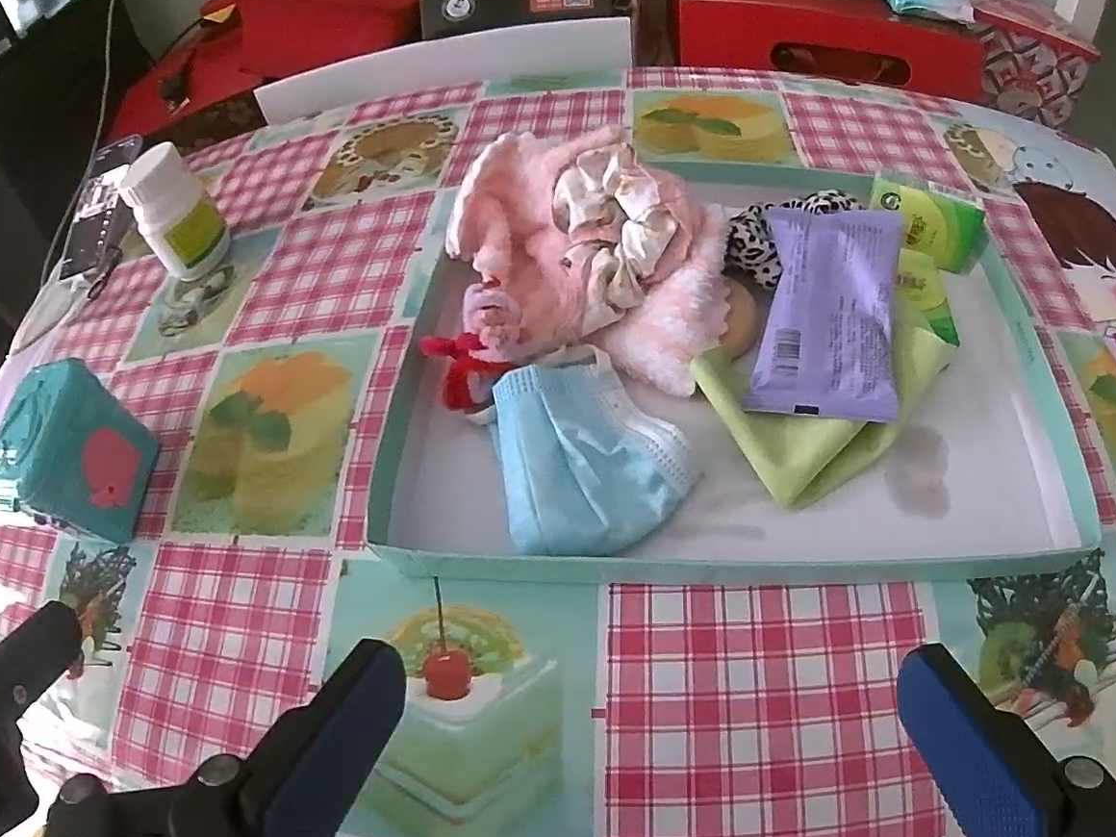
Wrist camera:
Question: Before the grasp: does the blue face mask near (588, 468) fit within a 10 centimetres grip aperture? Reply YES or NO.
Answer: YES.

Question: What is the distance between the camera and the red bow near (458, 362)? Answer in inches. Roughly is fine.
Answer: 9 inches.

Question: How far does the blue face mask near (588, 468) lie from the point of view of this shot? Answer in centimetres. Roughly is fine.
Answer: 22 centimetres.

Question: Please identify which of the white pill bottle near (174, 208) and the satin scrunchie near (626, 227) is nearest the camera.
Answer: The satin scrunchie.

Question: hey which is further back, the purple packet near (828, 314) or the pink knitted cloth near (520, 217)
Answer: The pink knitted cloth.

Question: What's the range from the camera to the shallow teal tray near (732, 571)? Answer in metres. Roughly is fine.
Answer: 0.21 metres.

